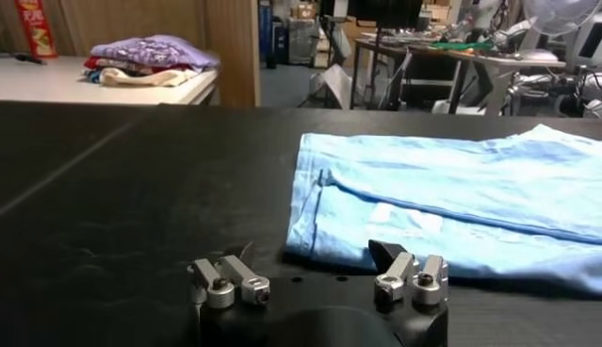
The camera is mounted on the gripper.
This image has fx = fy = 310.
[request] hey which is further back, the spot at [206, 55] or the spot at [143, 243]
[reply] the spot at [206, 55]
[request] Could you estimate how far the spot at [367, 168] is from the camera?
[reply] 36.7 centimeters
[request] The spot at [161, 270] is how far from the camera?
[reply] 21.5 centimeters
[request] what depth is the spot at [512, 267] at
[reply] 21.2 centimeters
[request] What's the distance between the spot at [367, 168] and the spot at [206, 55]?
[reply] 74.6 centimeters
[request] When you look at this photo, can you tell me which of the two, the spot at [38, 272] or the spot at [163, 74], is positioned farther away from the camera that took it?
[reply] the spot at [163, 74]
[request] Please compute the straight-line distance between the spot at [143, 243] and the spot at [163, 74].
[reply] 57.4 centimeters
